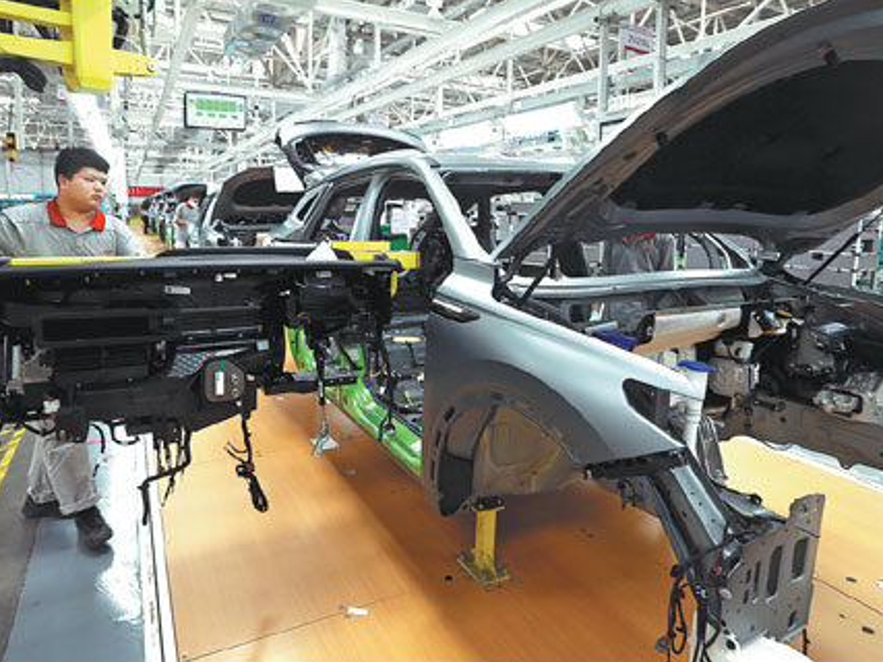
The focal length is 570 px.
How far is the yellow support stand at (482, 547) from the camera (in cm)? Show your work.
Opposite edges: (480, 506), (490, 586)
Actual size ≈ 34.1 cm
Size in the image = √((490 − 480)² + (586 − 506)²) = 81 px
Depth = focal length × actual size ÷ size in the image = 570 × 34.1 ÷ 81 = 240.0 cm
